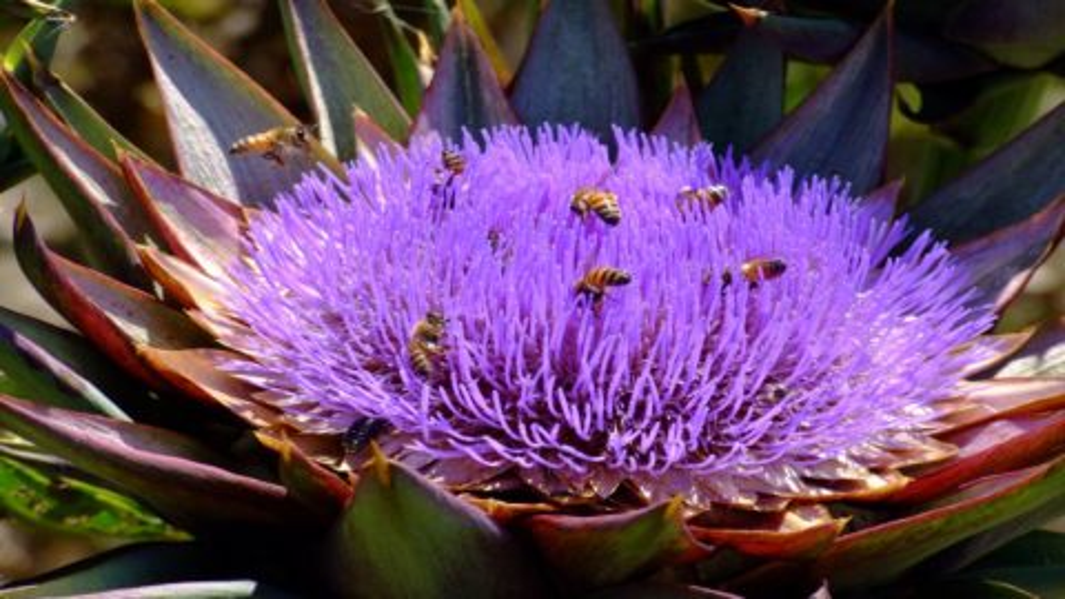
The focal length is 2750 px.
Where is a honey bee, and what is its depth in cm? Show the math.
Position in the image: (274, 143)
Endpoints: (229, 149), (309, 136)
Span in pixels = sqrt((309 - 229)^2 + (149 - 136)^2) = 81 px
Physical span ≈ 1.5 cm
Depth = focal length * physical span / span in pixels = 2750 * 1.5 / 81 = 50.9 cm
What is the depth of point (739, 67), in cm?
53.6
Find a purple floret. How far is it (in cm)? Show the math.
Position in the image: (613, 349)
Endpoints: (234, 289), (972, 356)
Span in pixels = sqrt((972 - 234)^2 + (356 - 289)^2) = 741 px
Physical span ≈ 12.5 cm
Depth = focal length * physical span / span in pixels = 2750 * 12.5 / 741 = 46.4 cm
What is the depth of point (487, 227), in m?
0.477
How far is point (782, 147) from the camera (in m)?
0.530
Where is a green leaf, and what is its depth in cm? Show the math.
Position in the image: (103, 305)
Endpoints: (16, 247), (207, 344)
Span in pixels = sqrt((207 - 16)^2 + (344 - 247)^2) = 214 px
Physical span ≈ 3.6 cm
Depth = focal length * physical span / span in pixels = 2750 * 3.6 / 214 = 46.3 cm
